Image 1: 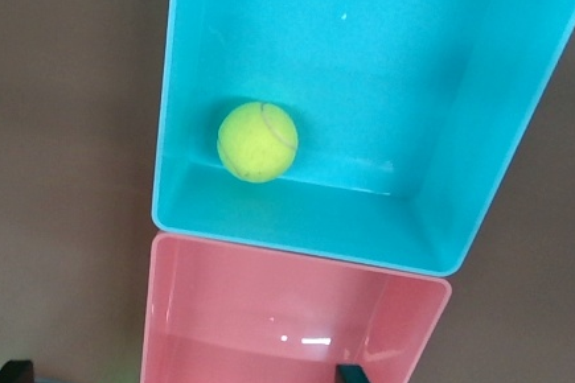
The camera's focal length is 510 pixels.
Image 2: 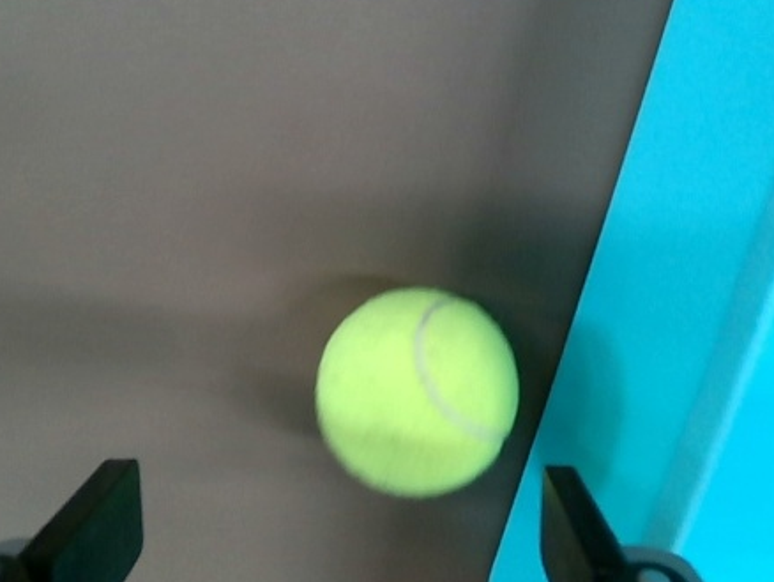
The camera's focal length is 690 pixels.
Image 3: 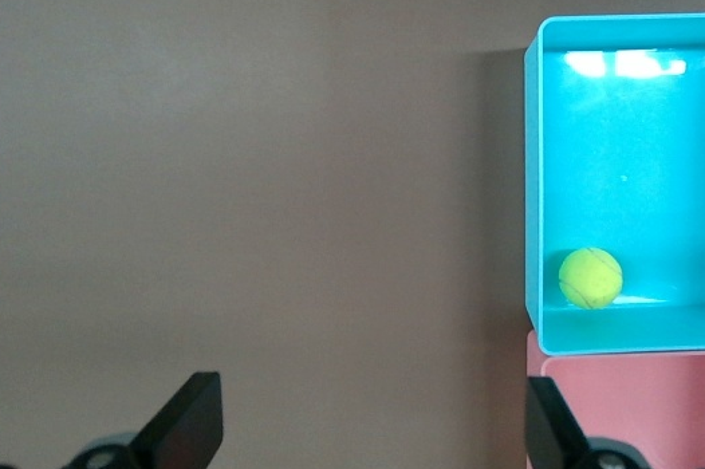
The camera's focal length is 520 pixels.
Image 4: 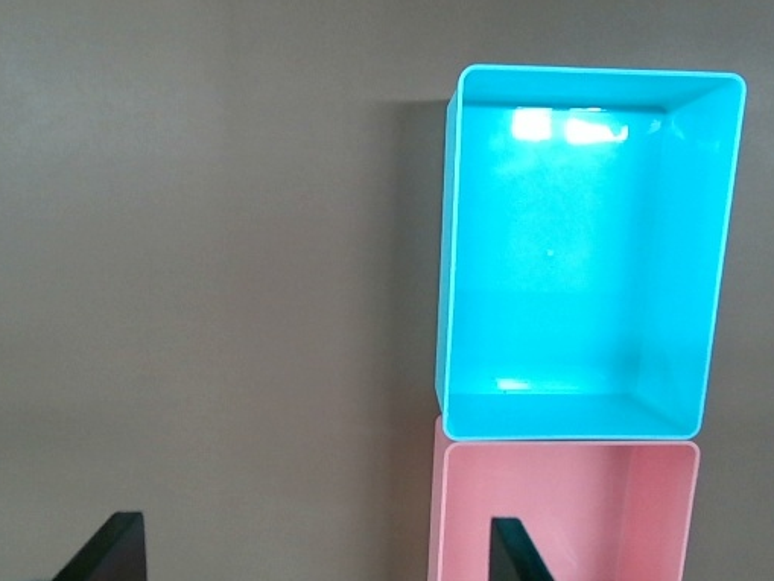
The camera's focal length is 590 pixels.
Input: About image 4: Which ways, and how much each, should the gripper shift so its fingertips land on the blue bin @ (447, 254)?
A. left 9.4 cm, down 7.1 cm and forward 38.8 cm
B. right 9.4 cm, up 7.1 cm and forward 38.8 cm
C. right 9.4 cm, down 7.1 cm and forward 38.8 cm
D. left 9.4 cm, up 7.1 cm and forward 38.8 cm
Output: B. right 9.4 cm, up 7.1 cm and forward 38.8 cm
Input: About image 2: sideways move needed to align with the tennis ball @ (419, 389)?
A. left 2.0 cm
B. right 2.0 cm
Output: B. right 2.0 cm
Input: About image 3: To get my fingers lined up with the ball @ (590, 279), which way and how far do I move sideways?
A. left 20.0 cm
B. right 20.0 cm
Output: B. right 20.0 cm
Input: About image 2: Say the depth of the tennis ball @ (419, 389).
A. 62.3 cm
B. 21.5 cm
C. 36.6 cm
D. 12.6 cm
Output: B. 21.5 cm
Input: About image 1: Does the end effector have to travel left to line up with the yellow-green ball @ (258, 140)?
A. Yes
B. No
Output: B. No
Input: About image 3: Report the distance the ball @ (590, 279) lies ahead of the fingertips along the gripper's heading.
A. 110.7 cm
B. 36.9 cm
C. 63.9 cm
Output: B. 36.9 cm
